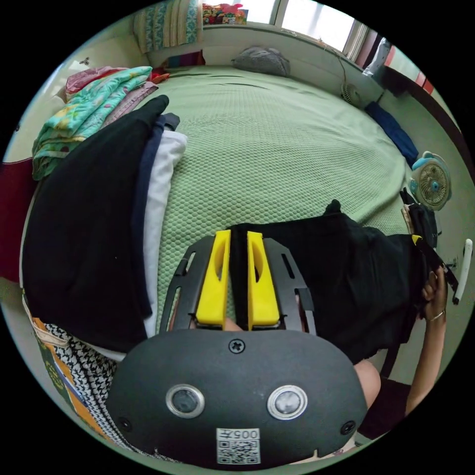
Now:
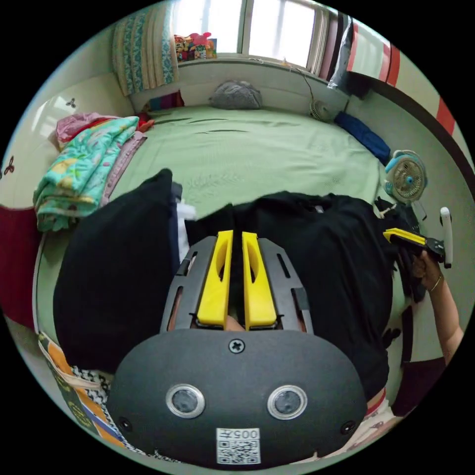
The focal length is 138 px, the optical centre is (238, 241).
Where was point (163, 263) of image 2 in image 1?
[125, 187]
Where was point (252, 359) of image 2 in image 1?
on the gripper
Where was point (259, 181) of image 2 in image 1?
[274, 127]
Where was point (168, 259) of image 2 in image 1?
[133, 182]
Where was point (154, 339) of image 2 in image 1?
on the gripper
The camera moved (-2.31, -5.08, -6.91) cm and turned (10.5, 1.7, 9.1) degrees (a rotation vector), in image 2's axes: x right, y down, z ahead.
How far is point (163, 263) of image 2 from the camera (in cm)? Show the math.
Same point in image 1: (125, 187)
Lens distortion: too large to triangulate
Estimated depth ~ 18.8 cm
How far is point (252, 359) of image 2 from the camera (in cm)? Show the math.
Same point in image 1: it moves with the camera, so can't triangulate
Estimated depth ~ 4.2 cm
